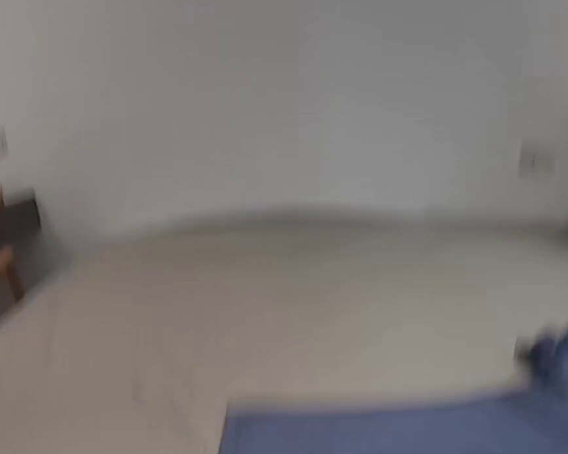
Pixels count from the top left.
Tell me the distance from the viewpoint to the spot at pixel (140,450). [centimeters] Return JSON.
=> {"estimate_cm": 39.5}
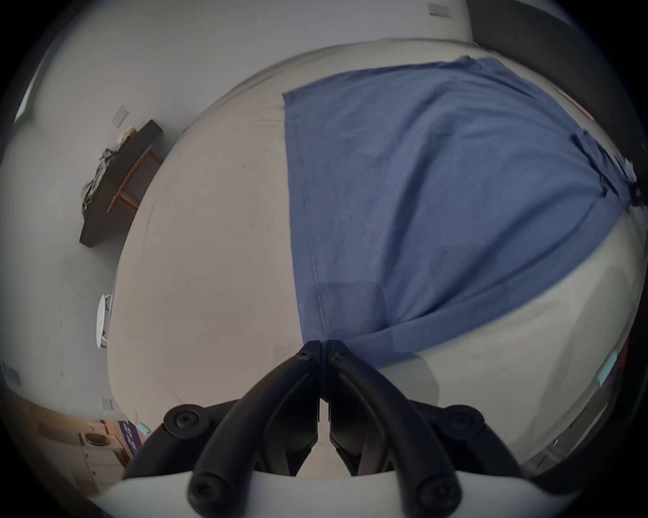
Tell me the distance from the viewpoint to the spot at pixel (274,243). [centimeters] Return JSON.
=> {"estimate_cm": 17.0}
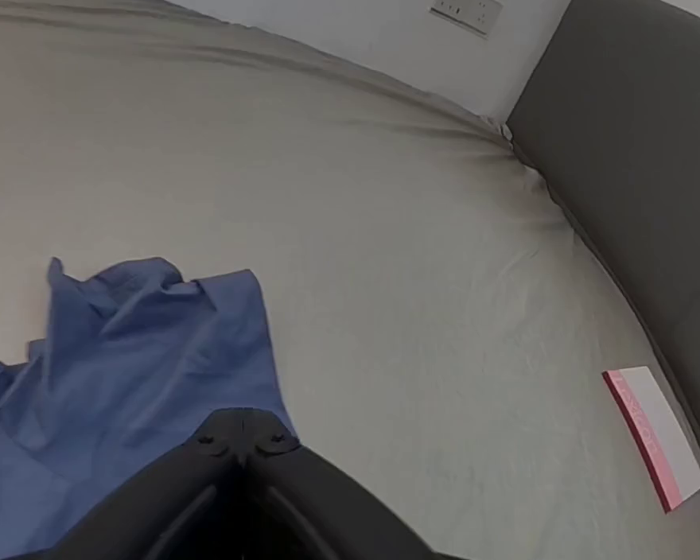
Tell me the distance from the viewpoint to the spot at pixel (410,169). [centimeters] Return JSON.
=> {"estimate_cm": 70.7}
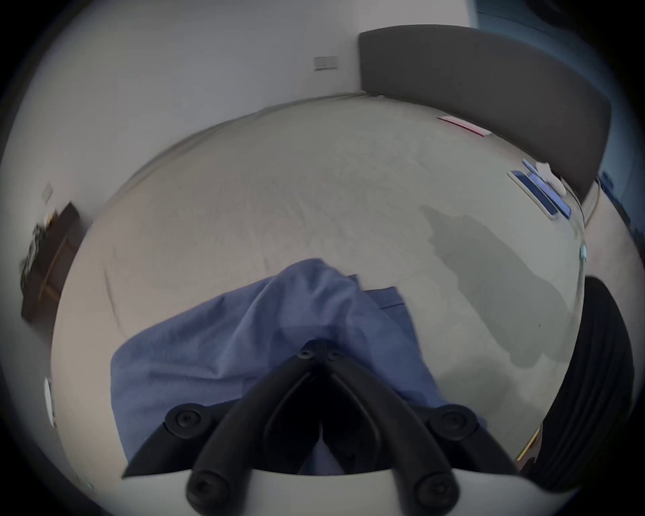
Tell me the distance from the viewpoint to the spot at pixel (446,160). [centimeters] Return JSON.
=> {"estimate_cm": 30.3}
